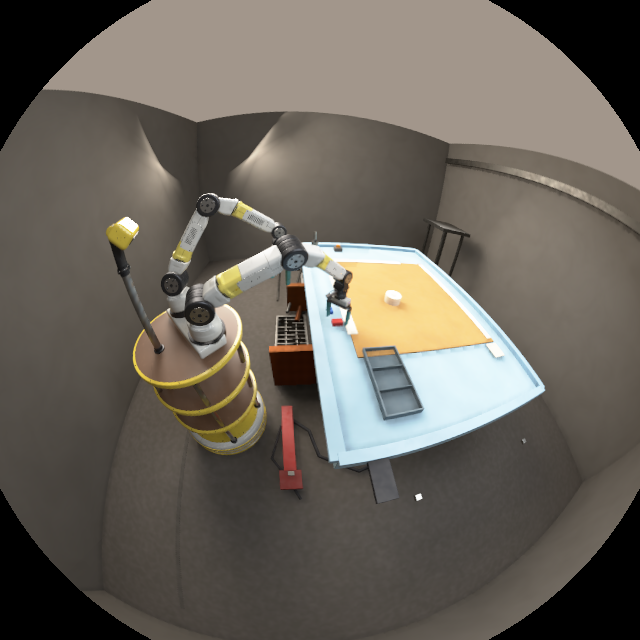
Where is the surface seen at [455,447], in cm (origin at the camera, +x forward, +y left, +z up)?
(128.8, -107.6, -101.2)

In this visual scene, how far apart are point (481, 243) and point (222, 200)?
3.479 metres

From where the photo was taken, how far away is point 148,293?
5.938 ft

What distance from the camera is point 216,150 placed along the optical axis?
8.003 ft

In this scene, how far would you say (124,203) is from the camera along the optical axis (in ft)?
3.943

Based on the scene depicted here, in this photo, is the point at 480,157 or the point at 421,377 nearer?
the point at 421,377

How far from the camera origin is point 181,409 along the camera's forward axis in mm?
808

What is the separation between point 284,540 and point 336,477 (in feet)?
1.830

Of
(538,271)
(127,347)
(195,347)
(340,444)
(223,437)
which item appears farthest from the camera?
(538,271)

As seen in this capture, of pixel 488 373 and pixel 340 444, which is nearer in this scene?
pixel 340 444

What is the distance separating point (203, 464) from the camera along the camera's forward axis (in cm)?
113.2

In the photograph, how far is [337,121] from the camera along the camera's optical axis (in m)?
2.398

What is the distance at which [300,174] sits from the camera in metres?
2.939

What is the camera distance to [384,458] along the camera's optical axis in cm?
63.6

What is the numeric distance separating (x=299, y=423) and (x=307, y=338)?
0.873m

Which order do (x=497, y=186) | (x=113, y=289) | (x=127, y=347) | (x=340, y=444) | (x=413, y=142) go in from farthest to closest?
(x=413, y=142) > (x=497, y=186) > (x=127, y=347) > (x=113, y=289) > (x=340, y=444)

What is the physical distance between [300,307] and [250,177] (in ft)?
7.694

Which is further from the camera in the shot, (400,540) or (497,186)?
(497,186)

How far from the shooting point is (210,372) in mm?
741

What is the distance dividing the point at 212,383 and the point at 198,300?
481 millimetres

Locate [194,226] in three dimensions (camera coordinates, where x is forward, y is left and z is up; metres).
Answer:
(0.757, 0.530, 0.395)

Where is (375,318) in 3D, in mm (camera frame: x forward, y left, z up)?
(1276, -332, 9)

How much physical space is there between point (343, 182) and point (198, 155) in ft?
8.113
